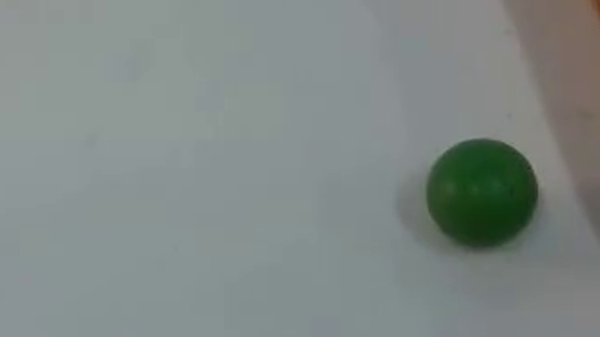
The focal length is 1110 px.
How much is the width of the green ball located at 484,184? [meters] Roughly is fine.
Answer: roughly 0.04 meters
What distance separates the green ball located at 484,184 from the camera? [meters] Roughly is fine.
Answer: roughly 0.45 meters
